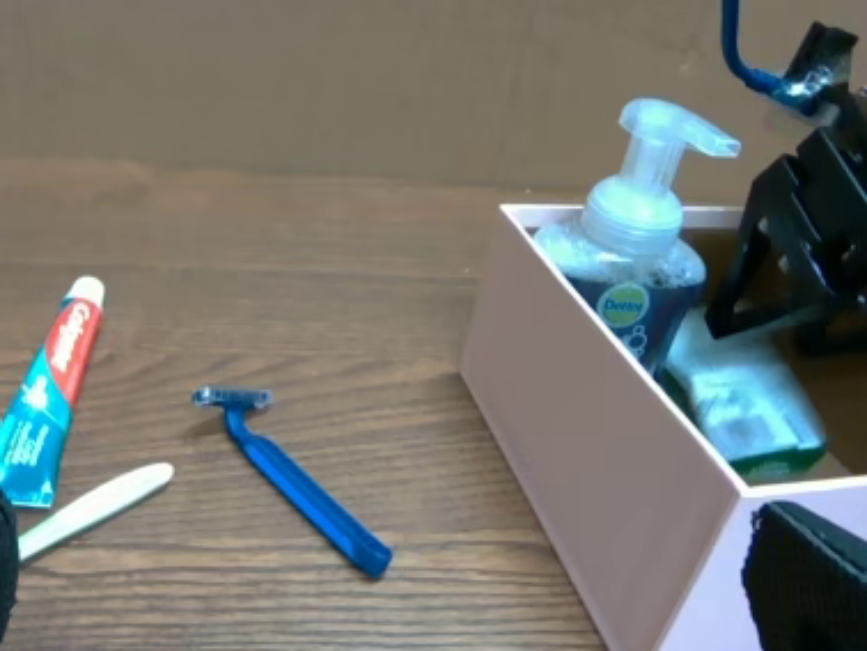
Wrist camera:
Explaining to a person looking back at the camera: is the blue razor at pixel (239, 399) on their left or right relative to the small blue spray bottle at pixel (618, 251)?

right

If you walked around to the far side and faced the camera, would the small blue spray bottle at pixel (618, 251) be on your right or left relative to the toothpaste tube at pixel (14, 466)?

left

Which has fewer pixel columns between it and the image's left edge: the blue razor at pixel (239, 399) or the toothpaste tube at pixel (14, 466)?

the toothpaste tube

